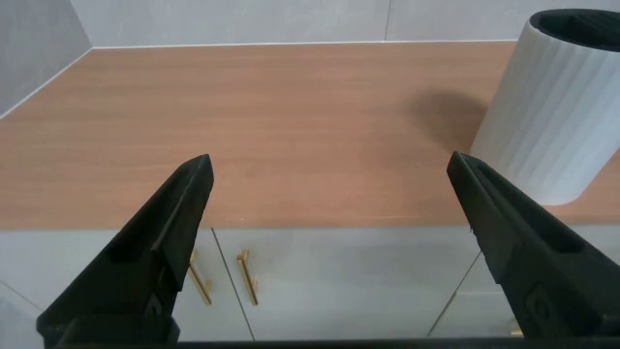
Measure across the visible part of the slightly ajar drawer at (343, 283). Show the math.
Real span ~ 40.6 cm
Edges: (235, 284), (459, 282)
Apparent span = sqrt((459 - 235)**2 + (284 - 282)**2) = 224 px
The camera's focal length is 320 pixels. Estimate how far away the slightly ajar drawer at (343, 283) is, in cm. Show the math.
Distance = focal length * real span / apparent span = 320 * 40.6 / 224 = 58.0 cm
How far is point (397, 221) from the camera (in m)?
0.41
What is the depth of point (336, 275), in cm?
53.5
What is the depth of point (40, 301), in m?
0.58
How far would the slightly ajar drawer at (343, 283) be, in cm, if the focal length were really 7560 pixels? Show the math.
Distance = focal length * real span / apparent span = 7560 * 40.6 / 224 = 1370.2 cm
